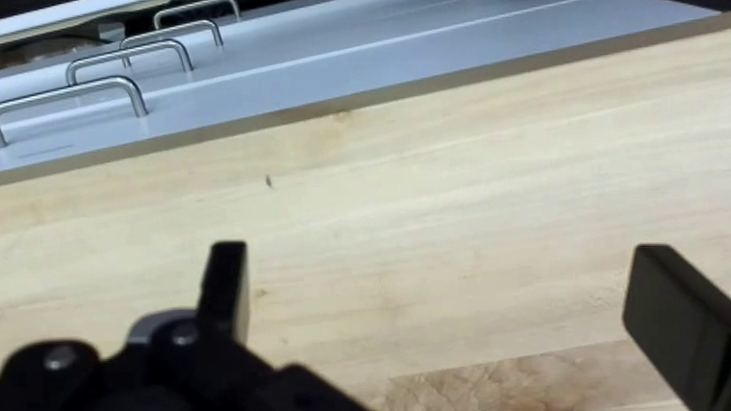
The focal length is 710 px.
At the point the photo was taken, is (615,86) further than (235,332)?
Yes

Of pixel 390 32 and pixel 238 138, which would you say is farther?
pixel 390 32

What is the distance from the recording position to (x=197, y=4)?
85.1 cm

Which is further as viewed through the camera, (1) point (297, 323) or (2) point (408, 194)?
(1) point (297, 323)

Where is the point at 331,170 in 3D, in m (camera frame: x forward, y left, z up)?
(0.345, 0.017, 0.017)

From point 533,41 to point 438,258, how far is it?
0.440ft

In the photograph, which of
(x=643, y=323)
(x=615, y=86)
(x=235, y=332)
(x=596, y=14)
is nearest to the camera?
(x=235, y=332)

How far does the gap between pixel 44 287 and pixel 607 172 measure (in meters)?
0.29

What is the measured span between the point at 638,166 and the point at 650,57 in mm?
52

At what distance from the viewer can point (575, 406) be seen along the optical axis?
401 mm

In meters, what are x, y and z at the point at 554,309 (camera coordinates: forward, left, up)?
(0.377, -0.097, -0.054)

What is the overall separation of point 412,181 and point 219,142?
96 mm

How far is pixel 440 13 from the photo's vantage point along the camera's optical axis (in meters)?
0.59

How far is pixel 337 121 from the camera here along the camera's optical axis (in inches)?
13.24

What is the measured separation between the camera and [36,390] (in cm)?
9.6

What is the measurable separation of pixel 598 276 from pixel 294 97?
0.19 metres

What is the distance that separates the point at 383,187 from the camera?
35.0cm

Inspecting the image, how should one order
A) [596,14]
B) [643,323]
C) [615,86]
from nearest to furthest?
1. [643,323]
2. [615,86]
3. [596,14]

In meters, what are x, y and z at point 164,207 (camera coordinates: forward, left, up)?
(0.351, 0.102, -0.001)

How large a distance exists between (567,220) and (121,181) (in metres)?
0.22

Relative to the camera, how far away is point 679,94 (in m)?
0.34

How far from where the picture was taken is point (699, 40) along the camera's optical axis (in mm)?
327

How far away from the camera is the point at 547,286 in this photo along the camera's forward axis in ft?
1.22
